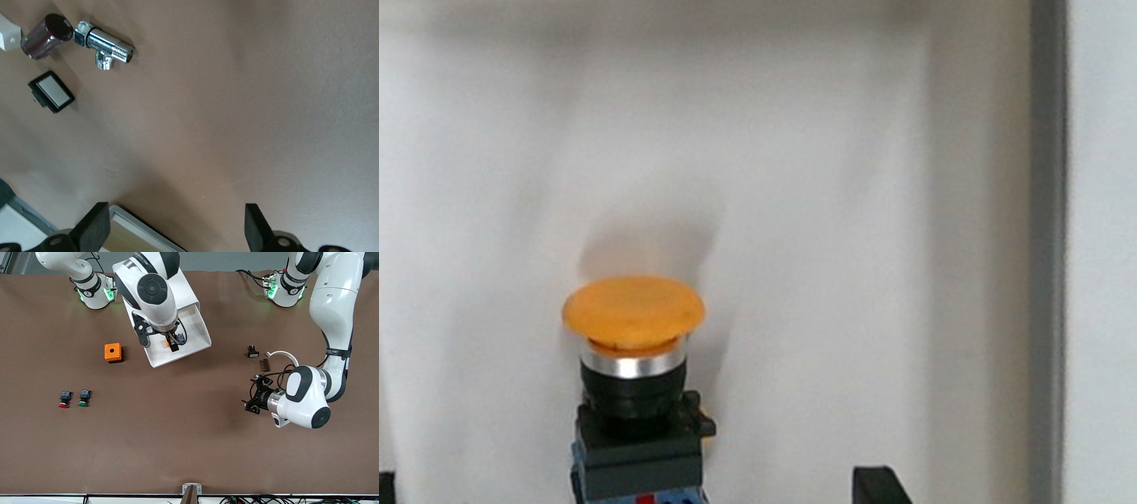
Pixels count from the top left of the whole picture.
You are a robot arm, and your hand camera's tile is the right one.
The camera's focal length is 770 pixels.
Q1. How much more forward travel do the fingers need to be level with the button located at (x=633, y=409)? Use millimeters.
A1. 50

